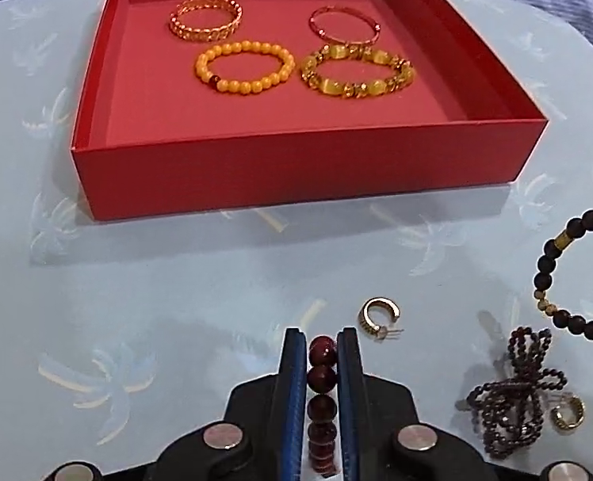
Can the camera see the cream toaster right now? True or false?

false

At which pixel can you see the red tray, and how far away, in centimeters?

(295, 168), 22.7 cm

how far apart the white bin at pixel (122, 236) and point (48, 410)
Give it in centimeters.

not in this picture

